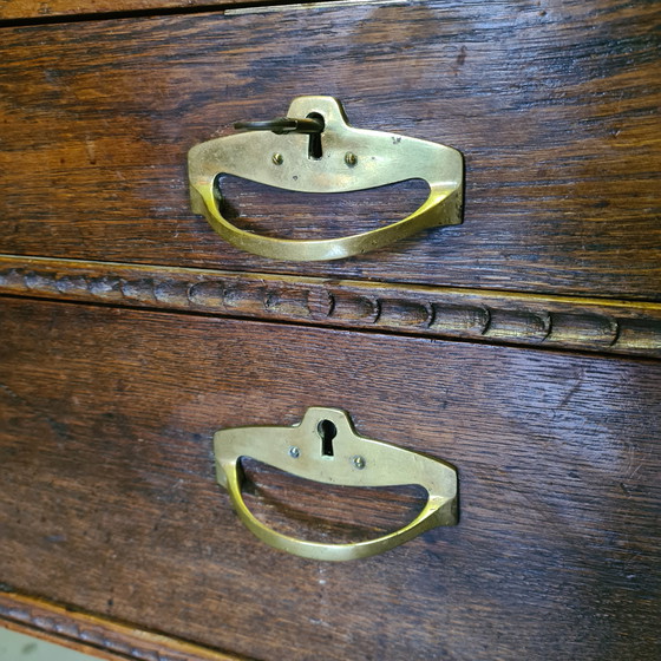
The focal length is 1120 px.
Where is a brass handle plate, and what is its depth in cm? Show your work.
Pixel: (326, 175)
Opposite edges: (189, 172), (460, 182)
Apparent span = √((460 − 189)² + (182 − 172)²) = 271 px
Real span ≈ 10.5 cm
Depth = focal length × real span ÷ apparent span = 1120 × 10.5 ÷ 271 = 43.4 cm
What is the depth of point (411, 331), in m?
0.45
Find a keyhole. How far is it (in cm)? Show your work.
Pixel: (315, 138)
Opposite edges: (315, 159), (316, 112)
Apparent span = √((316 − 315)² + (159 − 112)²) = 47 px
Real span ≈ 1.8 cm
Depth = focal length × real span ÷ apparent span = 1120 × 1.8 ÷ 47 = 42.9 cm
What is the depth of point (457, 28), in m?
0.40
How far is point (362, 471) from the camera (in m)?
0.47
